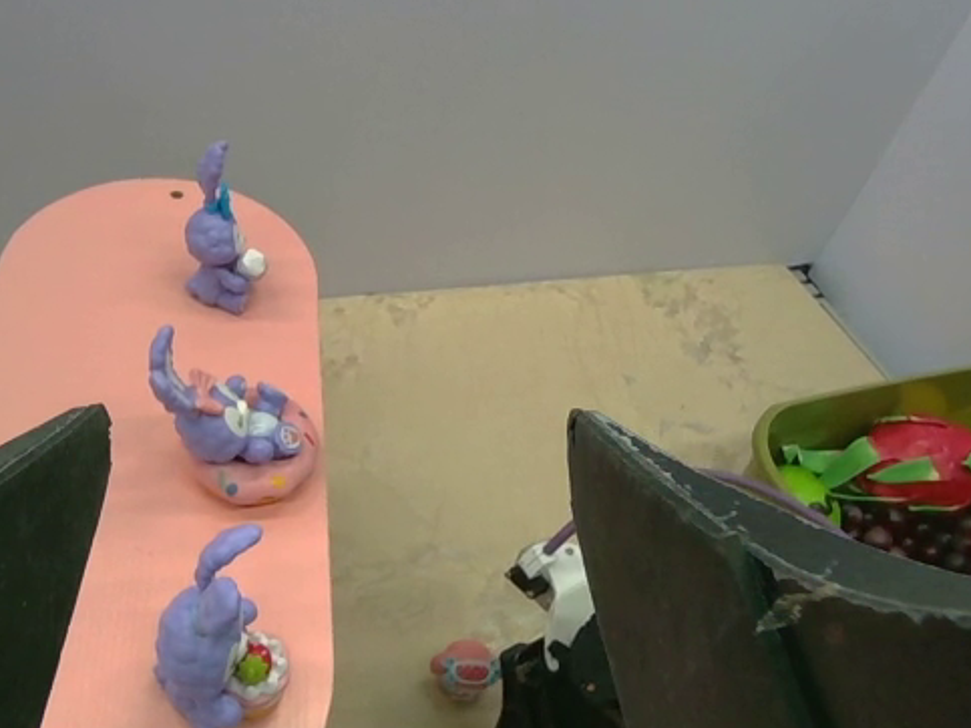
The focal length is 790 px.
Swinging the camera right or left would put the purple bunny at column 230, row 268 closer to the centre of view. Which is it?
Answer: left
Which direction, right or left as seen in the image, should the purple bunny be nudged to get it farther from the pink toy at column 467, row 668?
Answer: left
